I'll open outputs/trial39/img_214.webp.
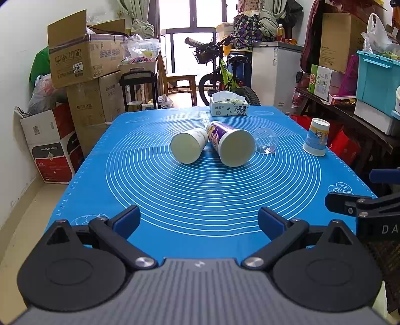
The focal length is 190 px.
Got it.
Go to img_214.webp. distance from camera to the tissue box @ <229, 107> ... 64.5 cm
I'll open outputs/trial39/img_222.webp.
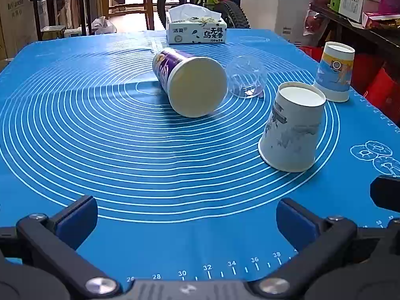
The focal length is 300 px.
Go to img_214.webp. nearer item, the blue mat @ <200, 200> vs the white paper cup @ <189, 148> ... the blue mat
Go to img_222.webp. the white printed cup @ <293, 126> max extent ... 9.7 cm
